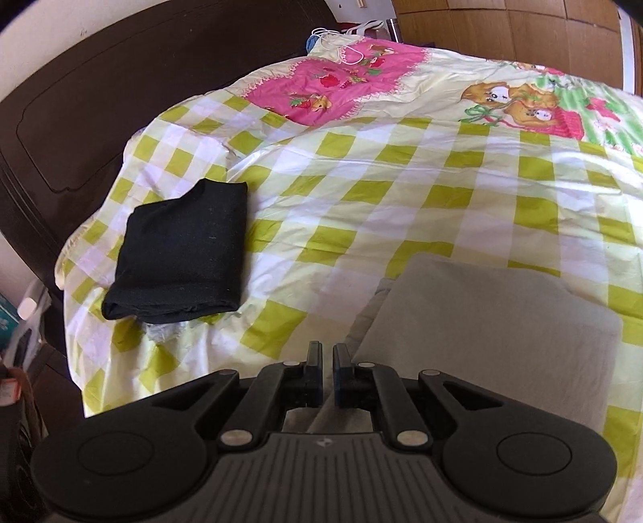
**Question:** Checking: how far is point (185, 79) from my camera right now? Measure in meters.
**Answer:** 0.719 meters

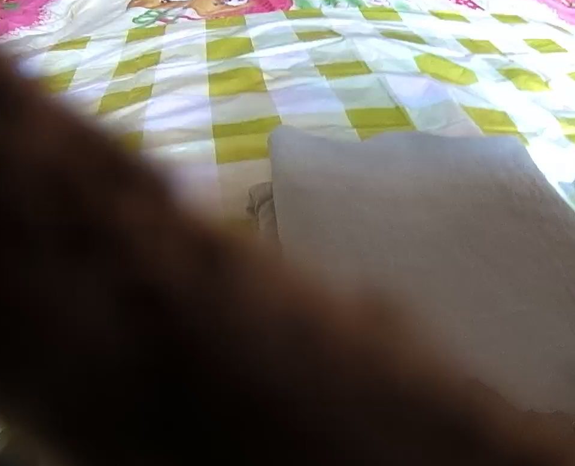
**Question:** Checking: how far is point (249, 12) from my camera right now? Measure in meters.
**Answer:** 0.620 meters

